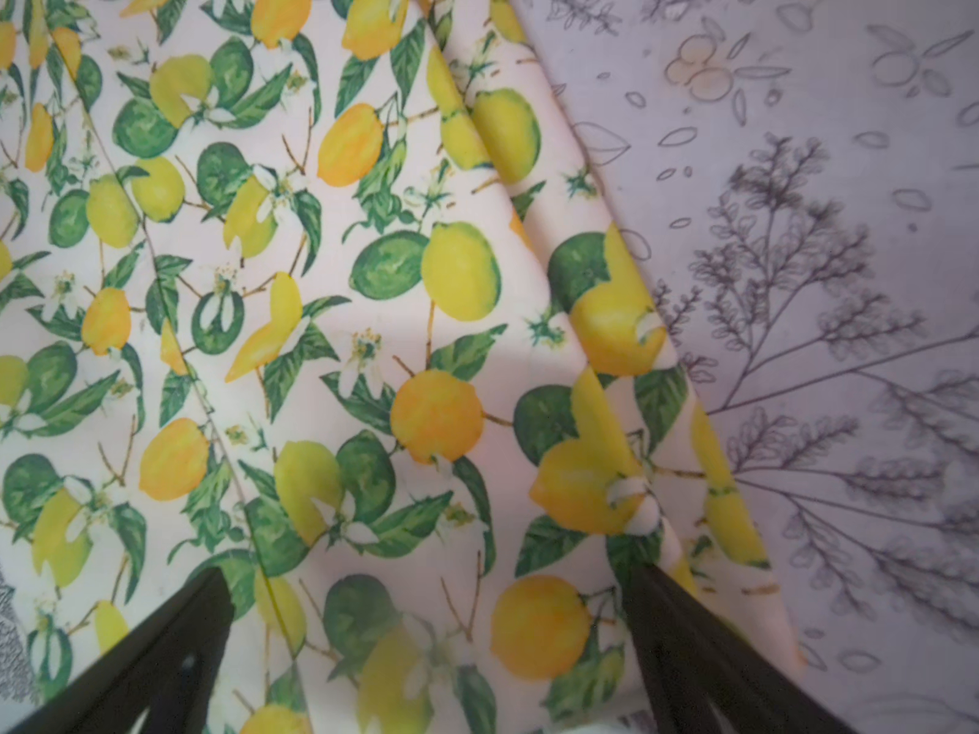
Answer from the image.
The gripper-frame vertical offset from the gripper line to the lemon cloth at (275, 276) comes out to 4.9 cm up.
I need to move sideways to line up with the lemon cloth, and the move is 4.9 cm to the left.
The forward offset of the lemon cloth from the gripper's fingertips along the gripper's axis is 7.1 cm.
